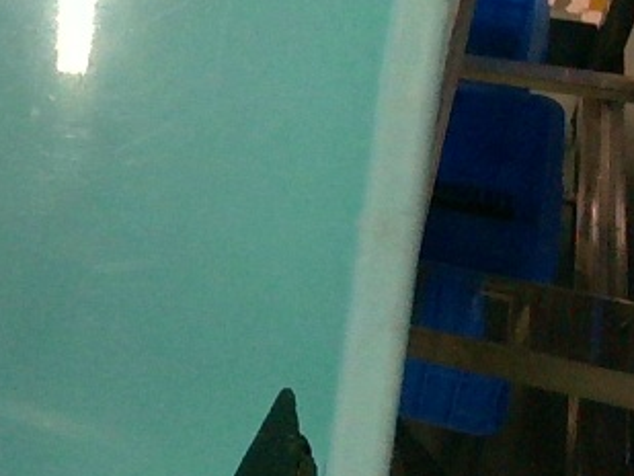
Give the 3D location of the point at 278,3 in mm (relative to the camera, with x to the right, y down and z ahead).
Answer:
(-8, -46, 160)

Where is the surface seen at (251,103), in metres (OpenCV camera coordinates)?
(-0.013, -0.026, 0.161)

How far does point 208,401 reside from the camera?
0.159m

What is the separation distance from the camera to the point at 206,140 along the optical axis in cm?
16.3

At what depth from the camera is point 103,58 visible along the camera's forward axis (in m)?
0.167

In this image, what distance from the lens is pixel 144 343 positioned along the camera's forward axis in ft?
0.536

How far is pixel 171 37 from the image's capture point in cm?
16.4

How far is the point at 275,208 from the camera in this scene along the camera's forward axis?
0.522 ft

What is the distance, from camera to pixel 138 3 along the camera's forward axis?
0.543 feet

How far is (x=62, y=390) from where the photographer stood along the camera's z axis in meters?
0.165

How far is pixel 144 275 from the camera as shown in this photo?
0.164m

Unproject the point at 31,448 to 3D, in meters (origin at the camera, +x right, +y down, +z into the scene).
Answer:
(-0.058, 0.043, 0.165)

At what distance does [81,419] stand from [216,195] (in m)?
0.053
